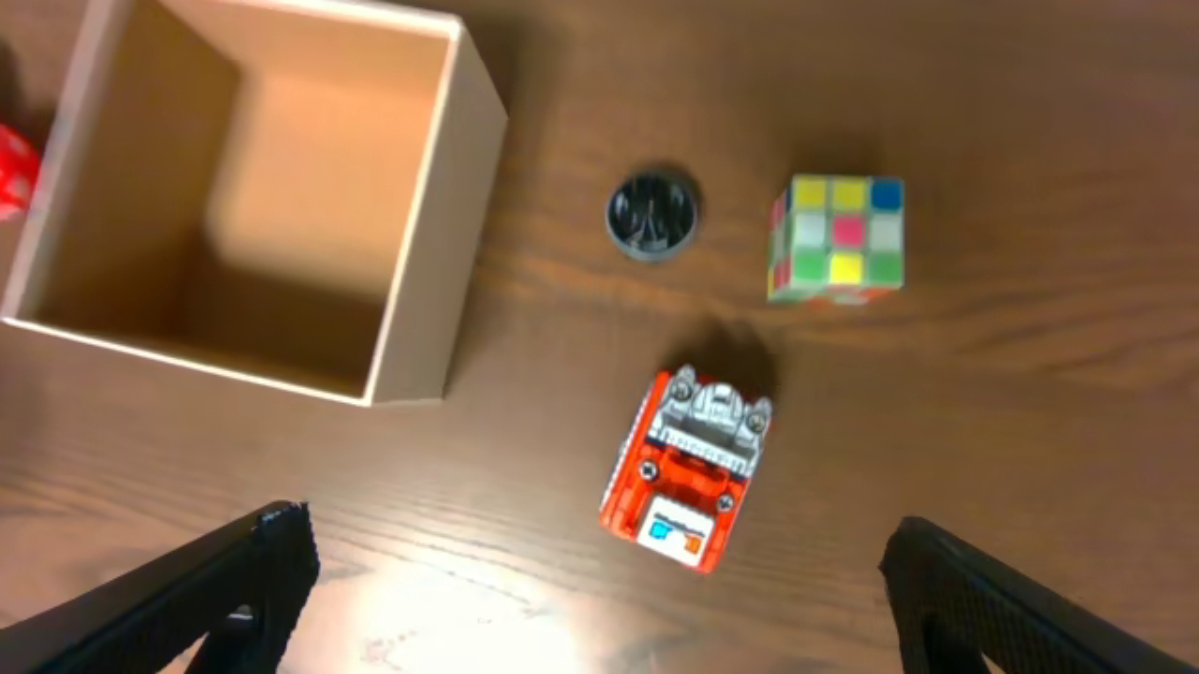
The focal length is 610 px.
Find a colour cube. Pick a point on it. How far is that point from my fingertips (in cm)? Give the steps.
Where the fingertips would meet: pixel (592, 557), depth: about 9.5 cm
Colour cube: pixel (838, 212), depth: about 30.6 cm
Ahead = object depth - fingertip depth = 30.6 - 9.5 = 21.1 cm
Right of the fingertips: about 12.4 cm
Down from the fingertips: about -9.6 cm
Total distance = sqrt(ahead^2 + right^2 + down^2) = sqrt(21.1^2 + 12.4^2 + (-9.6)^2) = 26.3 cm
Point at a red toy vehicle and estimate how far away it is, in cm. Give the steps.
Location: (697, 439)
Edges: (652, 548), (720, 384)
Apparent span = sqrt((720 - 652)^2 + (548 - 384)^2) = 178 px
Real span: about 8.4 cm
Depth = focal length * real span / apparent span = 610 * 8.4 / 178 = 28.8 cm
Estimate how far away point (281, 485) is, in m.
0.37
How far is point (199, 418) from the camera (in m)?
0.38
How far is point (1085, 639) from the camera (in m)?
0.06
